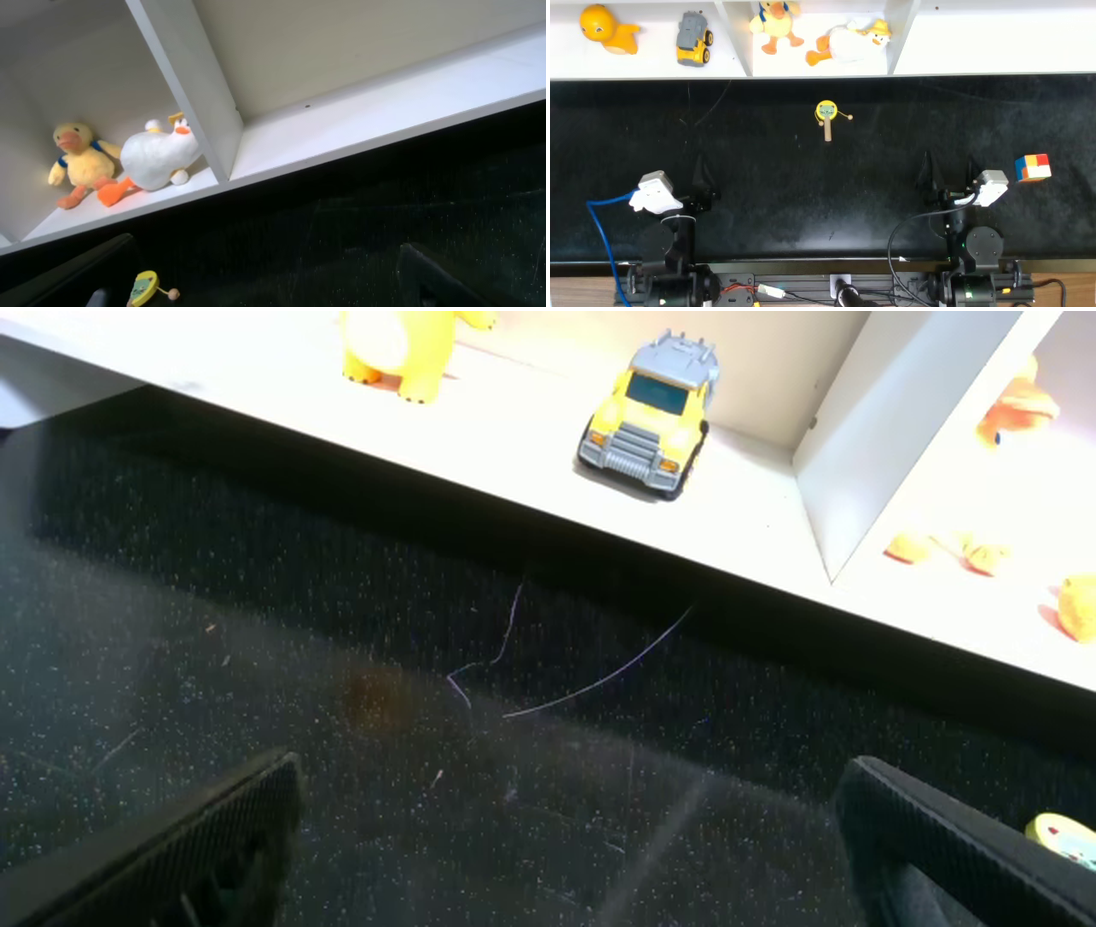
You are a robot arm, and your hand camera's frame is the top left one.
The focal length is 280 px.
**Relative to where the hand is now, is the rattle located at (144, 288) left or right?**
Left.

**gripper pushed 21 centimetres where it points... still short of the rattle located at (144, 288)?**
No.

**For pointing straight at the rattle located at (144, 288), is the needed shift up or down in the camera frame?**
Down.

